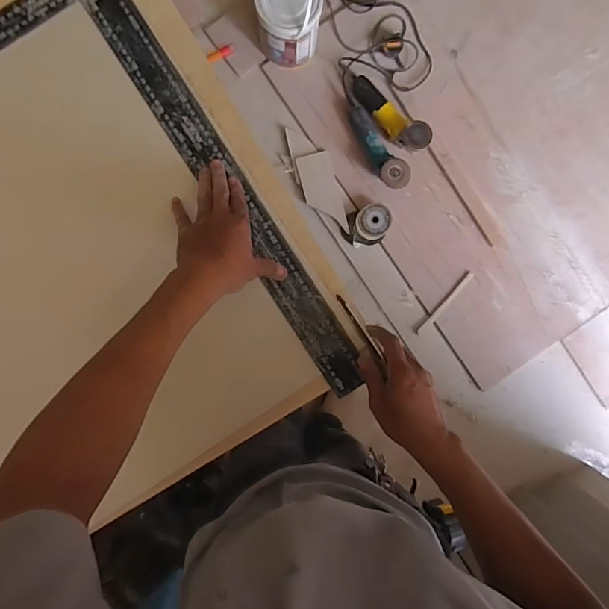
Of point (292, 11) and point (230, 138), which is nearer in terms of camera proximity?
point (230, 138)

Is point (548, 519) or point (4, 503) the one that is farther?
point (548, 519)

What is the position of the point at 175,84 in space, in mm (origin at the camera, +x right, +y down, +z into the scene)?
(-153, -261, 525)

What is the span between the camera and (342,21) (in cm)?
129.8

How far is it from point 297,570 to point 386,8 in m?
1.482

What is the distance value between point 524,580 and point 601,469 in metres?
1.231

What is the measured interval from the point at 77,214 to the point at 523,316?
4.108 feet

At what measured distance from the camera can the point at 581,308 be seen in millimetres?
1374

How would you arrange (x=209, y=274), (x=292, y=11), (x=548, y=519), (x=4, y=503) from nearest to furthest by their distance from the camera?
(x=4, y=503) < (x=209, y=274) < (x=292, y=11) < (x=548, y=519)

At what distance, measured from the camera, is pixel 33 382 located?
552 mm

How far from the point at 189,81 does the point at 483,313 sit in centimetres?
111.4

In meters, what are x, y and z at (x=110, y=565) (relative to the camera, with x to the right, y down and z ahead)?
(-0.517, 0.697, 1.178)

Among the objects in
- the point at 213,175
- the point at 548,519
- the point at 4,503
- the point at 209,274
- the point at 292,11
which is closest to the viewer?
the point at 4,503

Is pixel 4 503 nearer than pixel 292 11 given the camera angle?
Yes

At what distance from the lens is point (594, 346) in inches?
53.86

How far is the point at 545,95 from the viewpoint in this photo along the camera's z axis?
4.473 feet

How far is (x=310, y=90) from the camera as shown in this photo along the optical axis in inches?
54.10

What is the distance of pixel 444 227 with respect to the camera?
131.6cm

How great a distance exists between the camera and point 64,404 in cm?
33.9

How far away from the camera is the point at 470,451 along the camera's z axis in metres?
1.335

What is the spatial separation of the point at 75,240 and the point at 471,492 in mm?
545

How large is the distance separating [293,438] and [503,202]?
0.954 m

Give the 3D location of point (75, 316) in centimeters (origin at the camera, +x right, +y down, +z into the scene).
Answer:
(-29.3, 1.5, 56.4)
